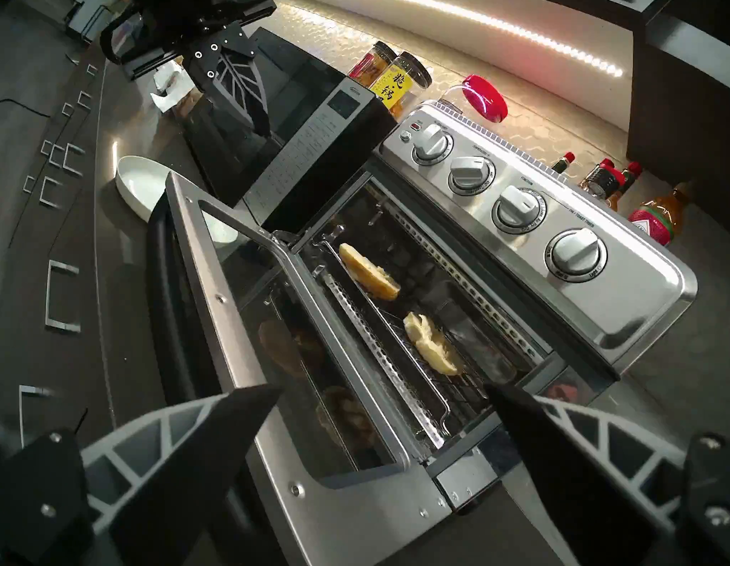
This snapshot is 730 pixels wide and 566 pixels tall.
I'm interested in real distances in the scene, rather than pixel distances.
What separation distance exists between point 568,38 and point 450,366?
0.608m

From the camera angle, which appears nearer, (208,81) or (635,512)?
(635,512)

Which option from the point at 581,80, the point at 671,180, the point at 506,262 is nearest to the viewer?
the point at 506,262

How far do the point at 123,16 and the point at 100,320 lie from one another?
247 mm

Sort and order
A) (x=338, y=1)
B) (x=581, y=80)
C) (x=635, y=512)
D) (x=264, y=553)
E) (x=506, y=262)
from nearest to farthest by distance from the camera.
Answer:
(x=635, y=512) → (x=264, y=553) → (x=506, y=262) → (x=581, y=80) → (x=338, y=1)

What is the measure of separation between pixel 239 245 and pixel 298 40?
4.594 ft

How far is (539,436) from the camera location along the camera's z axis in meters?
0.080

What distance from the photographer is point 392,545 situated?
18.8 cm

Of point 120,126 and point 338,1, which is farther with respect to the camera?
point 338,1

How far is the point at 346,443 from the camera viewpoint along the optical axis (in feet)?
1.168

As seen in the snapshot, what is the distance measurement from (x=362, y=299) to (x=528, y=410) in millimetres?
334

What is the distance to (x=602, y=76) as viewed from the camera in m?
0.541

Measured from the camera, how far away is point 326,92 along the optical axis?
1.713 ft

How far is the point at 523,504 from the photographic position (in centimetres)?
53.2

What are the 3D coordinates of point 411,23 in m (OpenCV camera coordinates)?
(0.136, -0.787, 0.988)

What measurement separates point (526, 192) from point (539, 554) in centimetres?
52.8

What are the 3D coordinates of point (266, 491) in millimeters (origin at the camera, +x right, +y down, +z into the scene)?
(-50, 104, 164)

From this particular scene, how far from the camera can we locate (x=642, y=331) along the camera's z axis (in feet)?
0.785

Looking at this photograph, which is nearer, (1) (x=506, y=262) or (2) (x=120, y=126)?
(1) (x=506, y=262)

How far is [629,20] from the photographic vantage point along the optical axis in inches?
14.21

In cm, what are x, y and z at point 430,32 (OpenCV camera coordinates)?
(18.4, -73.2, 94.9)

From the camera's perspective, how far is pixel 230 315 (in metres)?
0.254

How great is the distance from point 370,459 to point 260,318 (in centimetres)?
21.2
